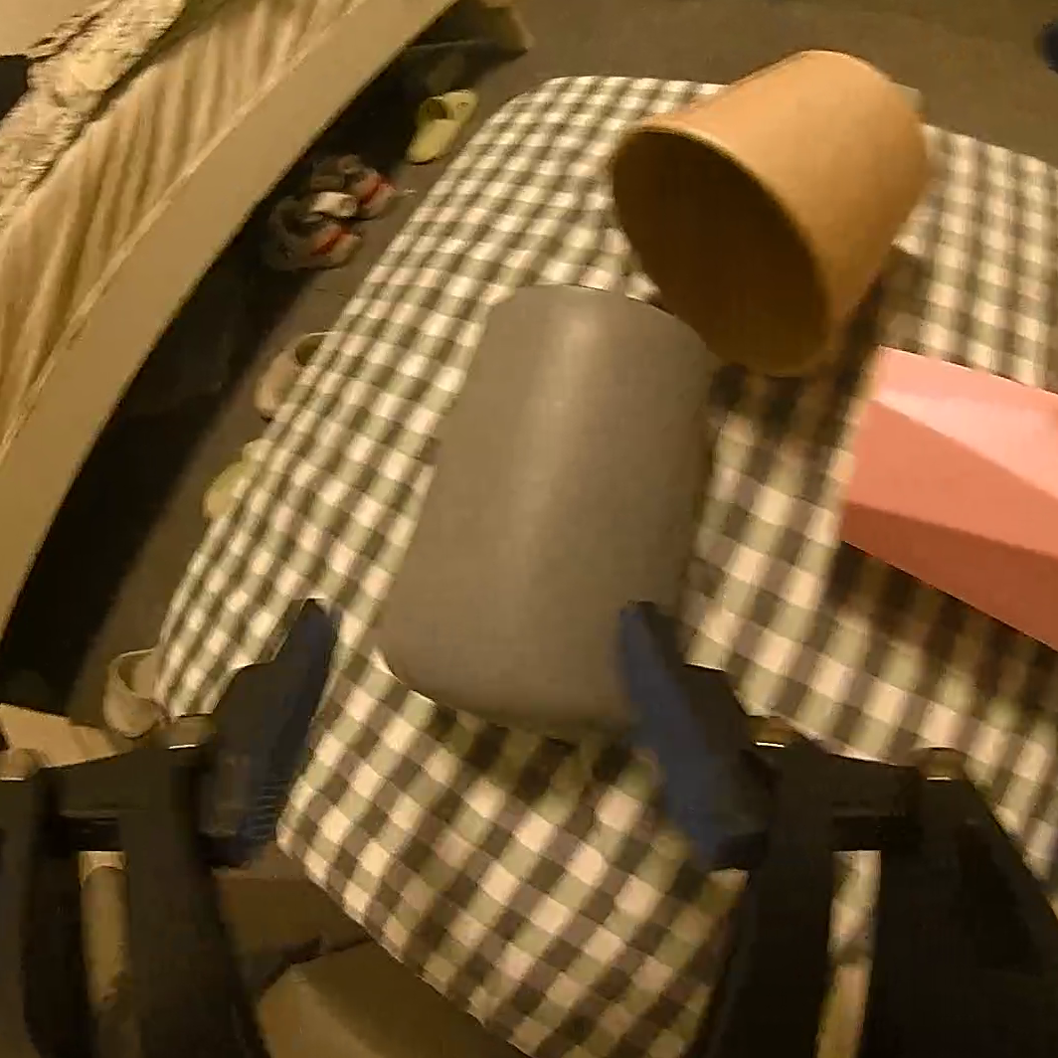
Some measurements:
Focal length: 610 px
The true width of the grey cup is 0.063 m.
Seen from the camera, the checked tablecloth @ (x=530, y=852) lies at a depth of 0.147 m.
